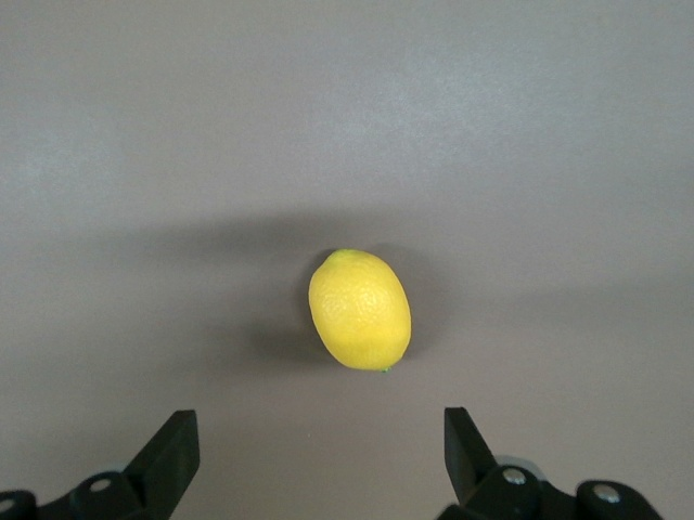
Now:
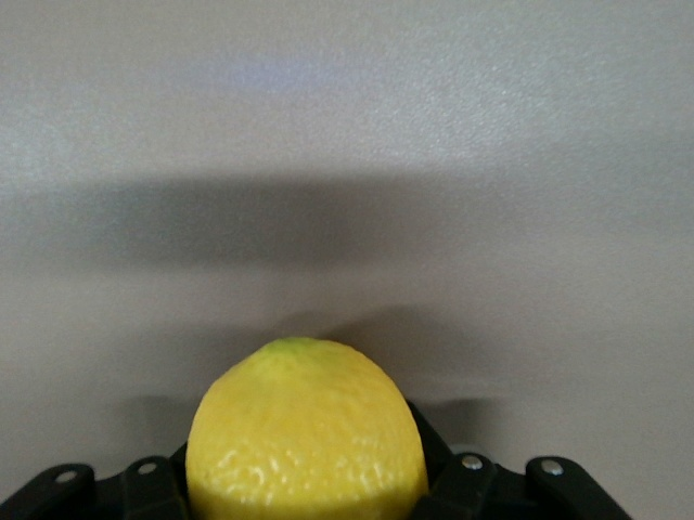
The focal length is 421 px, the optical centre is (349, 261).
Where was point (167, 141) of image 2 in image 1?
[292, 163]
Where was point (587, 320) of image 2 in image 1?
[488, 239]
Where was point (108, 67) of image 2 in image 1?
[266, 131]
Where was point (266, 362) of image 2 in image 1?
[345, 254]
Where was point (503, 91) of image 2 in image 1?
[442, 136]
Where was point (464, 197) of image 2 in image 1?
[428, 183]
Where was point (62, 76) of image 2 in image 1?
[245, 135]
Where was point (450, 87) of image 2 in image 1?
[419, 135]
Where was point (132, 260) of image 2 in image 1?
[273, 219]
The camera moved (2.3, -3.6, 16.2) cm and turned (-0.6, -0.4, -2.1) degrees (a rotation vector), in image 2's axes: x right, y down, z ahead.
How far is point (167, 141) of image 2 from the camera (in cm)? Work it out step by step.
In image 1: (292, 163)
Lens distortion: small
With the camera's turn undone = (292, 163) rotated by (0.6, 0.4, 2.1) degrees = (299, 156)
Parallax in x = 299 - 167 = 132 px
Pixels from centre = 299 - 349 = -50 px
Depth = (focal length × move right - pixels from centre × move ahead) / parallax = (421 × 2.3 - (-50) × 16.2) / 132 = (968.3 - (-810)) / 132 = 1778.3 / 132 = 13.5 cm
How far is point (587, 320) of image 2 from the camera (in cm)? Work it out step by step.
In image 1: (488, 239)
Lens distortion: small
With the camera's turn undone = (488, 239) rotated by (0.6, 0.4, 2.1) degrees = (492, 240)
Parallax in x = 492 - 587 = -95 px
Pixels from centre = 492 - 349 = 143 px
Depth = (focal length × move right - pixels from centre × move ahead) / parallax = (421 × 2.3 - 143 × 16.2) / (-95) = (968.3 - 2316.6) / (-95) = -1348.3 / (-95) = 14.2 cm
